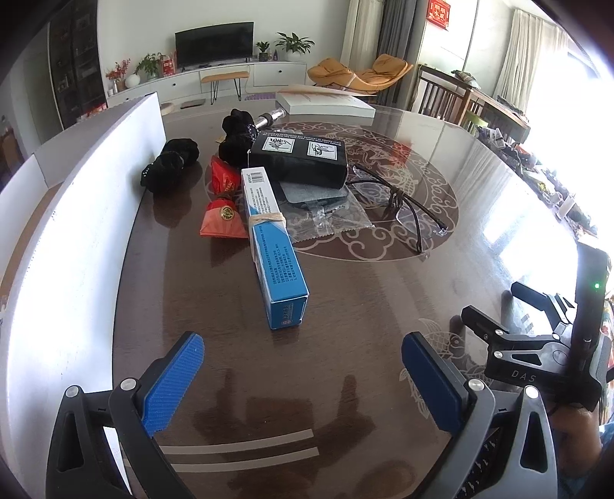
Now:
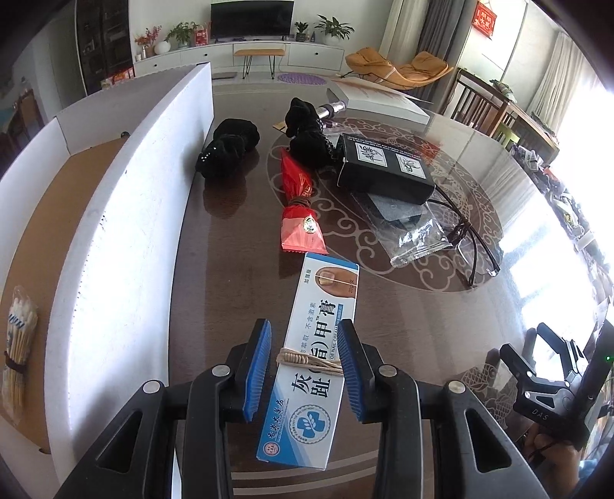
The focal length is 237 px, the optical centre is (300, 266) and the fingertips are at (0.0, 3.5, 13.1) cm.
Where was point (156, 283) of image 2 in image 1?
[102, 274]
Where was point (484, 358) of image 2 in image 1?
[443, 326]
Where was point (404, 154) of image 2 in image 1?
[319, 141]
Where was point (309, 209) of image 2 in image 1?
[228, 201]
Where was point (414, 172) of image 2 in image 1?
[324, 155]
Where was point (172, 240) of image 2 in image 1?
[119, 242]
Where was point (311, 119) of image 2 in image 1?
[241, 125]
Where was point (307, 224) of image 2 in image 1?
[224, 212]
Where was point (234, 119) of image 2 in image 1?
[177, 139]
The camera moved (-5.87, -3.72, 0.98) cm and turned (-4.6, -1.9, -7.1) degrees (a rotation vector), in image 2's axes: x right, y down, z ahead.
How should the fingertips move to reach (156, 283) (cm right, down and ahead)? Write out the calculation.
Same point in image 1: (102, 274)
Lens distortion: too large to triangulate
Depth by eye ≈ 13.8 cm
Right of the camera ≈ -9.7 cm
Down from the camera ≈ 1.1 cm
From the fingertips = (right, down, depth) − fingertips = (-9.7, 1.1, 13.8) − (0.0, 3.5, 13.1) = (-9.7, -2.4, 0.7) cm
Between the fingers? no
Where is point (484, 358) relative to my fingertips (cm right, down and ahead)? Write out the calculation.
Same point in image 1: (443, 326)
Lens distortion: too large to triangulate
Depth by eye ≈ 16.6 cm
Right of the camera ≈ 18.0 cm
Down from the camera ≈ 9.0 cm
From the fingertips = (right, down, depth) − fingertips = (18.0, 9.0, 16.6) − (0.0, 3.5, 13.1) = (18.0, 5.5, 3.5) cm
Between the fingers? no
